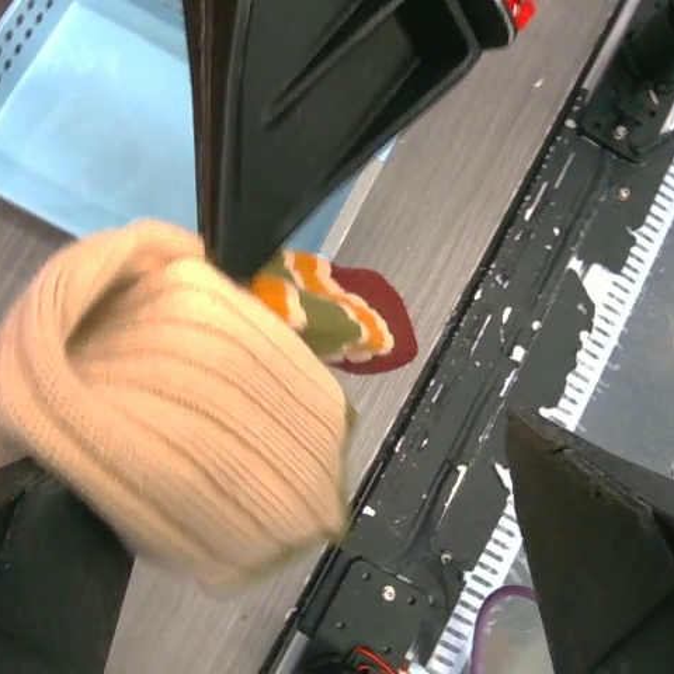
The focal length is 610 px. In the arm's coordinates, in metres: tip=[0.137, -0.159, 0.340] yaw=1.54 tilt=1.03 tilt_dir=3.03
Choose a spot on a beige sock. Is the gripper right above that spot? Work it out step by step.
Beige sock: at (143, 379)
Spot straight below the gripper: (329, 413)
Offset right in the image ≈ -0.039 m
Offset up in the image ≈ 0.006 m
Image right, in the arm's axes = (cos(yaw), sin(yaw)) = (cos(1.54), sin(1.54)) = (0.031, 1.000)
Image up, in the arm's axes = (-sin(yaw), cos(yaw)) = (-1.000, 0.031)
Move = offset right × image right + offset up × image up = -0.039 × (0.031, 1.000) + 0.006 × (-1.000, 0.031) = (-0.007, -0.039) m
Target = tip + move = (0.137, -0.159) + (-0.007, -0.039) = (0.130, -0.198) m
Distance to move = √((-0.007)² + (-0.039)²) = 0.040 m
Lined up (within 0.02 m)? 0.040 ≥ 0.02, so no
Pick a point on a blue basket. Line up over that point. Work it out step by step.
Blue basket: at (61, 129)
Spot straight below the gripper: (329, 413)
Offset right in the image ≈ -0.176 m
Offset up in the image ≈ 0.231 m
Image right, in the arm's axes = (cos(yaw), sin(yaw)) = (cos(1.54), sin(1.54)) = (0.031, 1.000)
Image up, in the arm's axes = (-sin(yaw), cos(yaw)) = (-1.000, 0.031)
Move = offset right × image right + offset up × image up = -0.176 × (0.031, 1.000) + 0.231 × (-1.000, 0.031) = (-0.236, -0.169) m
Target = tip + move = (0.137, -0.159) + (-0.236, -0.169) = (-0.099, -0.328) m
Distance to move = √((-0.236)² + (-0.169)²) = 0.290 m
Already lined up (within 0.02 m)? 0.290 ≥ 0.02, so no
